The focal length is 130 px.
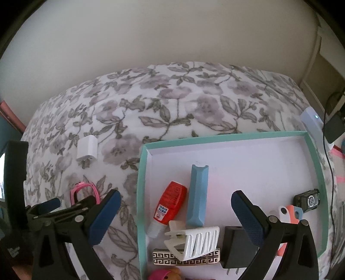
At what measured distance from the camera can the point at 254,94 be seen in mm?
236

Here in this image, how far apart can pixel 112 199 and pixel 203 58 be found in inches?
17.26

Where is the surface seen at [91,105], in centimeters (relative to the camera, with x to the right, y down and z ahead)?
(-21.9, -12.3, 28.7)

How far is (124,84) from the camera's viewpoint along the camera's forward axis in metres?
0.30

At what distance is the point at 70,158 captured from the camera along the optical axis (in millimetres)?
219

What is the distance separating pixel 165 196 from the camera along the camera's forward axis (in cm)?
15.0

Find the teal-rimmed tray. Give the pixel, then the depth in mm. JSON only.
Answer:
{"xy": [142, 194], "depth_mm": 153}

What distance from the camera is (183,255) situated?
0.09 meters

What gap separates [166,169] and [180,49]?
14.46 inches

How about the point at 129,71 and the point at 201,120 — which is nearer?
the point at 201,120

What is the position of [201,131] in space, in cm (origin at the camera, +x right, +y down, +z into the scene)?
(4.2, -3.2, 20.6)

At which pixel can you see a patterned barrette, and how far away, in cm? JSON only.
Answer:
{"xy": [164, 257], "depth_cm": 11.7}

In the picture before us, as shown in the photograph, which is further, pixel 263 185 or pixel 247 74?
pixel 247 74

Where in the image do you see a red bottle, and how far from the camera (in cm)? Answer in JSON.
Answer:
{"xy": [170, 205], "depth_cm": 14.2}

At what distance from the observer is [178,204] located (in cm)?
14.4

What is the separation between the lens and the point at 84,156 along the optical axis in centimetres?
18.8

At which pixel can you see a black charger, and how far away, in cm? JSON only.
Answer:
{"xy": [231, 248], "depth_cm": 10.3}

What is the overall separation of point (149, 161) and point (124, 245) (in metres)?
0.13

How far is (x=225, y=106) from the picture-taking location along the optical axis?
0.22 meters

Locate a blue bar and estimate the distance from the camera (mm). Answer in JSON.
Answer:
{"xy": [197, 194], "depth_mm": 124}

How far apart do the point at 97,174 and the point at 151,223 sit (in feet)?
0.41

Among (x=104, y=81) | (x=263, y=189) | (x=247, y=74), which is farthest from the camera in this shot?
(x=104, y=81)
